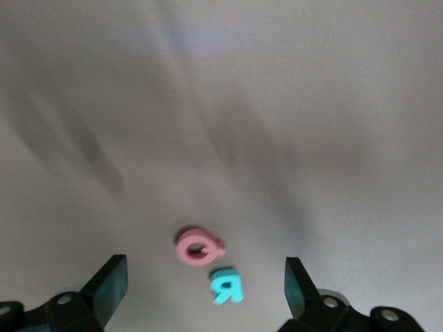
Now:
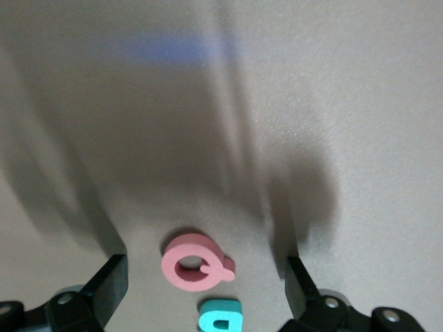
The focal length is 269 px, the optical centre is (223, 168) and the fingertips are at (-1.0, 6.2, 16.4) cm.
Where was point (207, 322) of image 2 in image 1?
[216, 285]
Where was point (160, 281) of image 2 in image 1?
[176, 261]
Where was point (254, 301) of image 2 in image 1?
[246, 267]
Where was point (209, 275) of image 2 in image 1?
[208, 253]
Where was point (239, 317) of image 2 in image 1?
[238, 278]
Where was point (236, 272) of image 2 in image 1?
[226, 248]
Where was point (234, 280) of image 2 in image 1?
[226, 253]
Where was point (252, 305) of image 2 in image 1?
[246, 269]
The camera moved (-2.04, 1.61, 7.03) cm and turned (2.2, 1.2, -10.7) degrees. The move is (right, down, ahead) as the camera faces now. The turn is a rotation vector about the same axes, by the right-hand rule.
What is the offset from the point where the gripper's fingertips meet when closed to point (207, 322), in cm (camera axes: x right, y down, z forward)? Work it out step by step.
Same point in image 1: (216, 285)
Lens distortion: small
Corrected for the turn = (216, 285) rotated by (-2.2, -1.2, 10.7) degrees = (187, 294)
Shift in y = 294 − 322 = -28 px
Pixels from centre = 294 − 168 = 126 px
Depth = (focal length × move down − pixels from centre × move ahead) / shift = (269 × 1.61 − 126 × 7.03) / (-28) = (433.09 − 885.78) / (-28) = -452.69 / (-28) = 16.2 cm
Right of the camera = (x − centre x) × depth / focal length = (207 − 223) × 16.2 / 269 = -1.0 cm
Down from the camera = (y − centre y) × depth / focal length = (322 − 168) × 16.2 / 269 = 9.3 cm
Offset = (right, down, depth) − fingertips = (-1.0, 9.3, 16.2) − (-1.0, 6.2, 16.4) = (0.0, 3.1, -0.2) cm
Would the fingertips close on that exact spot? no
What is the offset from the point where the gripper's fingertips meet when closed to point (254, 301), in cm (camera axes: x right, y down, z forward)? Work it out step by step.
Same point in image 1: (246, 267)
Lens distortion: small
Corrected for the turn = (246, 267) rotated by (-2.2, -1.2, 10.7) degrees = (221, 281)
Shift in x = 221 − 254 = -33 px
Pixels from centre = 221 − 223 = -2 px
Depth = (focal length × move right − pixels from centre × move ahead) / shift = (269 × (-2.04) − (-2) × 7.03) / (-33) = (-548.76 − (-14.06)) / (-33) = -534.7 / (-33) = 16.2 cm
Right of the camera = (x − centre x) × depth / focal length = (254 − 223) × 16.2 / 269 = 1.9 cm
Down from the camera = (y − centre y) × depth / focal length = (301 − 168) × 16.2 / 269 = 8.0 cm
Offset = (right, down, depth) − fingertips = (1.9, 8.0, 16.2) − (-1.0, 6.2, 16.4) = (2.9, 1.8, -0.2) cm
Would the fingertips close on that exact spot? no
